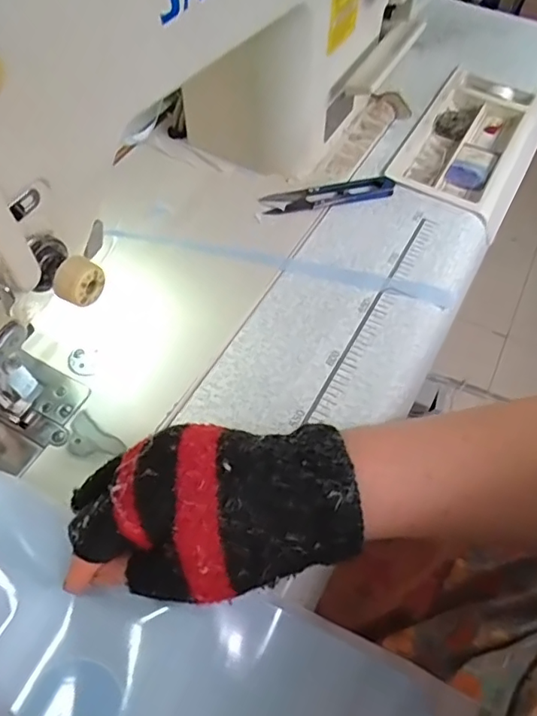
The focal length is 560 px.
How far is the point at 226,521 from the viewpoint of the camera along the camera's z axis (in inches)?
9.00

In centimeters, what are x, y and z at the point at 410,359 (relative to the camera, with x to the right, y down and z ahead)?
(9.4, 0.1, 36.8)

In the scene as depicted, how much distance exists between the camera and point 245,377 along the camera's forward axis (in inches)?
13.91

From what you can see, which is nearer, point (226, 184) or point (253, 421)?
point (253, 421)

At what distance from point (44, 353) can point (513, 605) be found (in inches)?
14.50

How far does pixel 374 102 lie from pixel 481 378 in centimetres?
80.7

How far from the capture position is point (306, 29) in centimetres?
35.6

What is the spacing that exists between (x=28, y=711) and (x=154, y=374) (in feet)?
0.604

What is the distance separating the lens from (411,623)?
0.439 m

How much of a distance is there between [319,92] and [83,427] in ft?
0.945

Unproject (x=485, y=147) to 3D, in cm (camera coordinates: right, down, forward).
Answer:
(19.2, -18.6, 49.1)

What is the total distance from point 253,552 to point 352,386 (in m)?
0.148

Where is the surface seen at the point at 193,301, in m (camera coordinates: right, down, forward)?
(-0.052, -0.040, 0.388)

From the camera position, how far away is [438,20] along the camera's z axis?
0.570 meters

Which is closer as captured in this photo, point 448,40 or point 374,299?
point 374,299

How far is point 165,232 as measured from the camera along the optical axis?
1.362ft

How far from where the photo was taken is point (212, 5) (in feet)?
0.872

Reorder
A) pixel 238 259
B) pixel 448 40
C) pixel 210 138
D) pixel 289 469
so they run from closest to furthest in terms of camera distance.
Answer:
1. pixel 289 469
2. pixel 238 259
3. pixel 210 138
4. pixel 448 40

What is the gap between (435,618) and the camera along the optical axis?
423 millimetres

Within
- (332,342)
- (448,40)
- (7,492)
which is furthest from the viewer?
(448,40)

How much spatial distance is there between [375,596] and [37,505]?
11.63 inches

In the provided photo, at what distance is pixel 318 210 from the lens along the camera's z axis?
43.0 cm

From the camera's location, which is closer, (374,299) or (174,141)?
(374,299)
